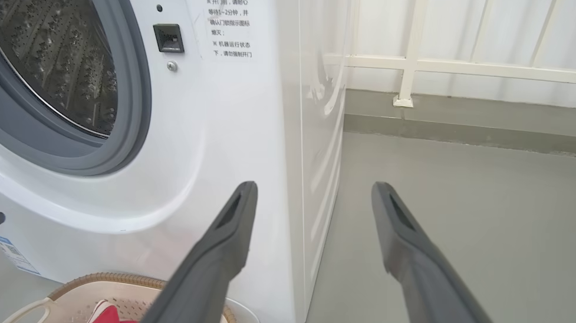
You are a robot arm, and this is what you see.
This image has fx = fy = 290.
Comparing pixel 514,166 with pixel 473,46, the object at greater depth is pixel 473,46.
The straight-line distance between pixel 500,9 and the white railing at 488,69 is 216mm.
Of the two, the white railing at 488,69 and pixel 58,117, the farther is the white railing at 488,69.
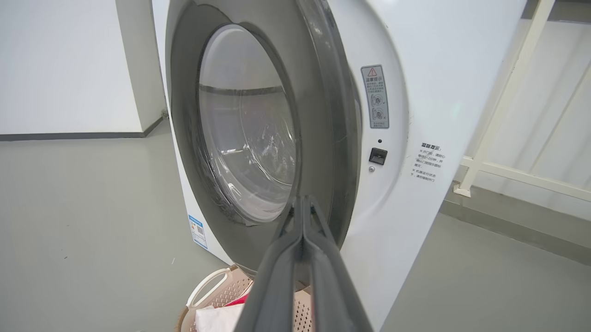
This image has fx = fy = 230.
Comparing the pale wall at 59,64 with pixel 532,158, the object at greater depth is the pale wall at 59,64.
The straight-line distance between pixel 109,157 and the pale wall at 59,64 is 688mm.
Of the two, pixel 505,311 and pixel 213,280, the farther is pixel 505,311.
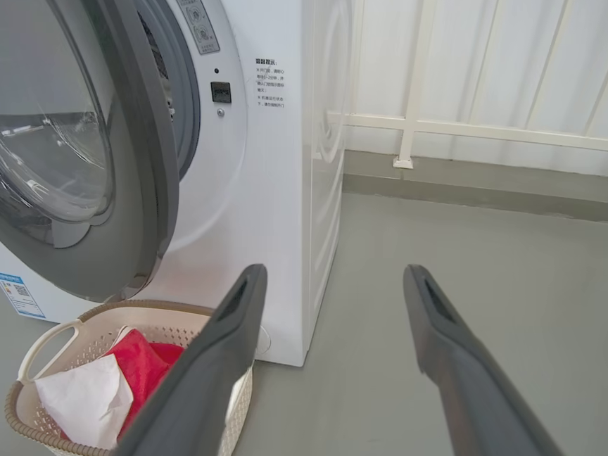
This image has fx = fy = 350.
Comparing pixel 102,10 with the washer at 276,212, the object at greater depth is the washer at 276,212.
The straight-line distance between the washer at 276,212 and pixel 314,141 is 109mm.
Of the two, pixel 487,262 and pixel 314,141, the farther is pixel 487,262.
